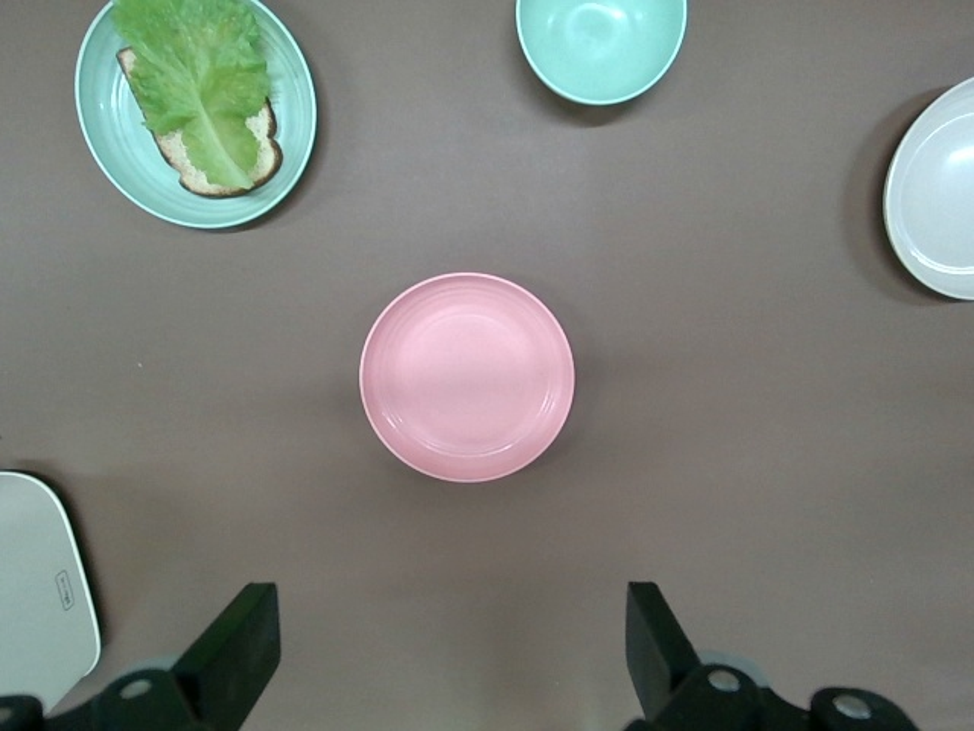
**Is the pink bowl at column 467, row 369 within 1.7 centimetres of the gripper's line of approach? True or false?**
False.

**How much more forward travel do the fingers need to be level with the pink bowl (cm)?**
40.6

